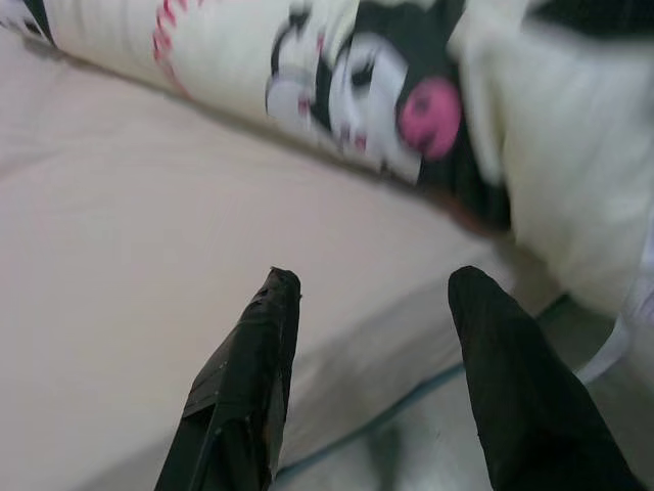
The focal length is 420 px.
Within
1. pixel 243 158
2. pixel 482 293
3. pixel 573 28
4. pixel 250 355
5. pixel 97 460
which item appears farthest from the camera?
pixel 243 158

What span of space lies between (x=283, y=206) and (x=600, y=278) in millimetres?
211

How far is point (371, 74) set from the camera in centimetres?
25.4

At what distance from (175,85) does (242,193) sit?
0.436 ft

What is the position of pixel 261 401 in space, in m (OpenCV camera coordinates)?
(-0.011, 0.024, 0.065)

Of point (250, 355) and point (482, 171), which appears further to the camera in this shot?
point (482, 171)

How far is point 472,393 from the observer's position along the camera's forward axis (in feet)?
0.28

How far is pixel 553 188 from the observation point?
8.86 inches

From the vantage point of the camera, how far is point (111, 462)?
9.60 inches

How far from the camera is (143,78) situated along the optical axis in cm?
39.6

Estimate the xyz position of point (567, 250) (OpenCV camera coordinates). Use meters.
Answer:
(0.140, 0.003, 0.248)

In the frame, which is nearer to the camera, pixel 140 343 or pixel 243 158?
pixel 140 343

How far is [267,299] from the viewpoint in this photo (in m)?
0.09

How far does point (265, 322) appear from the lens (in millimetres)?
79

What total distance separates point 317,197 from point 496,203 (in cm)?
12.5

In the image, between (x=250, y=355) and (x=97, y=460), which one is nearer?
(x=250, y=355)

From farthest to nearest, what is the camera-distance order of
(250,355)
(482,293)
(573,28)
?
1. (573,28)
2. (482,293)
3. (250,355)

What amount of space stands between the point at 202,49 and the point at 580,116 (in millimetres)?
262

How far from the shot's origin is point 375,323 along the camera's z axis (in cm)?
27.4

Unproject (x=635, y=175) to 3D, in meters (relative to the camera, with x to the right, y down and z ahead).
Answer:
(0.146, -0.034, 0.200)

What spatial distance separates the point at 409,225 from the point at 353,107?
0.09 metres

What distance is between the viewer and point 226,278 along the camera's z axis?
0.950ft

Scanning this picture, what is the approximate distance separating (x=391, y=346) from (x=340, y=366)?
3.8 cm
